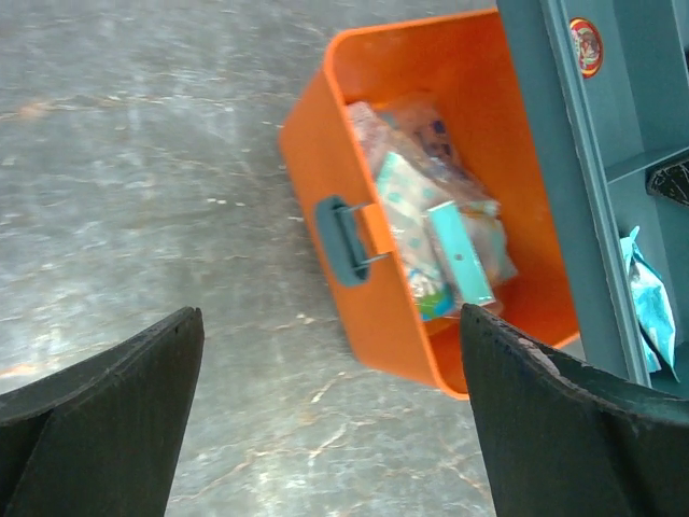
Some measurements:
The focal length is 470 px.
I'd like the distance from the camera to point x=360, y=250.
Options: 11.4 centimetres | 24.8 centimetres
24.8 centimetres
Determine the distance from point x=65, y=278 to point x=317, y=42.
Options: 7.1 centimetres | 13.7 centimetres | 26.6 centimetres | 3.7 centimetres
26.6 centimetres
how much deeper in the frame is point x=317, y=42 than point x=65, y=278
Options: 8.9 centimetres | 5.9 centimetres
8.9 centimetres
Which object lies further away from the lens, point x=62, y=192 or point x=8, y=400?
Options: point x=62, y=192 | point x=8, y=400
point x=62, y=192
